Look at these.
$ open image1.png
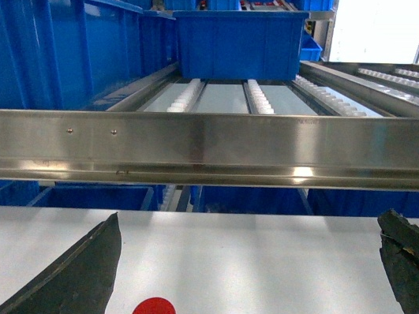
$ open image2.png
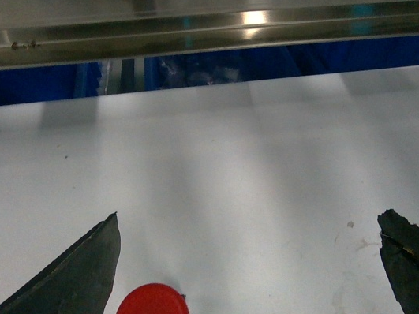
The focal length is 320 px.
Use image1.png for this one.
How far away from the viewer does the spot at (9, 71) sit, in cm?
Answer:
Approximately 39.5 cm.
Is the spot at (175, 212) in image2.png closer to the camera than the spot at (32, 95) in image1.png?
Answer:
Yes.
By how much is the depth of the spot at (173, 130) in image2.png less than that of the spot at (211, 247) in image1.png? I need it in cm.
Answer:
11.9 cm.
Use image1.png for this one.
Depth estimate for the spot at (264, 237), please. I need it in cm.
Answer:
Approximately 44.6 cm.
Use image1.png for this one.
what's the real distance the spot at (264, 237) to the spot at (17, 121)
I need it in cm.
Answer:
Approximately 35.1 cm.
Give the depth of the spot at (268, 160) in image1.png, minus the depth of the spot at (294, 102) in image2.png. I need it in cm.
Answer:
6.9 cm.
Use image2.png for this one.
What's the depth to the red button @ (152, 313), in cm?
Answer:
Approximately 15.5 cm.
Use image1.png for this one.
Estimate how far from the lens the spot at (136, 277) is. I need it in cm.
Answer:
Approximately 38.8 cm.
